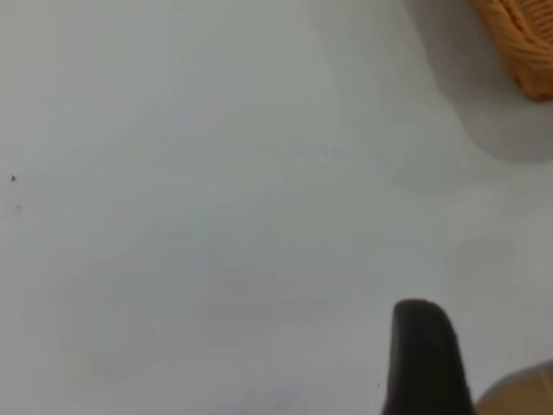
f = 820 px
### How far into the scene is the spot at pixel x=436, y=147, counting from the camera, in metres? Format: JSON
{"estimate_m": 0.502}

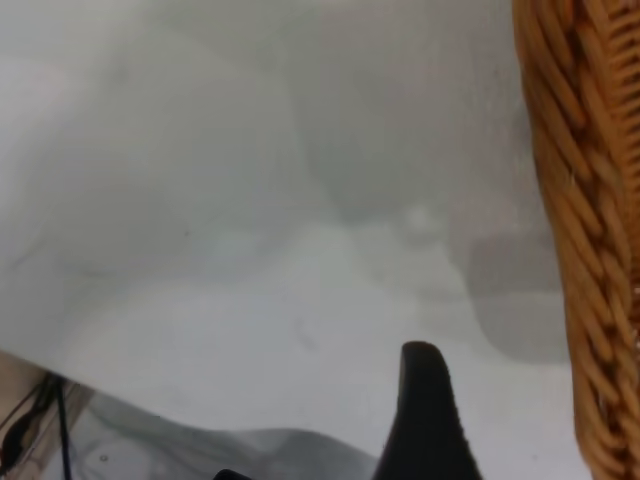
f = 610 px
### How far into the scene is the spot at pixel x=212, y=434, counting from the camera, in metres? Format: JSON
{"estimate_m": 0.263}

